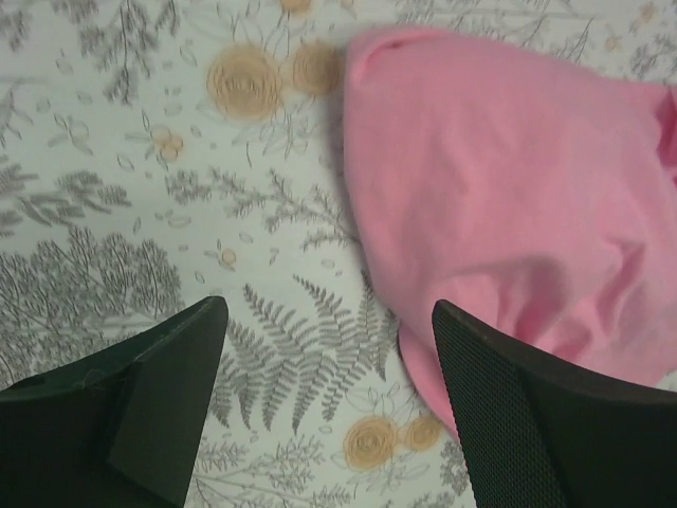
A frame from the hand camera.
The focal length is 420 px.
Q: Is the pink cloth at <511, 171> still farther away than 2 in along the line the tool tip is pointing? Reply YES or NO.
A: YES
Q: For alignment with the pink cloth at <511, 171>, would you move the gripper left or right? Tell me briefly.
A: In this image, the pink cloth at <511, 171> sits on the gripper's right.
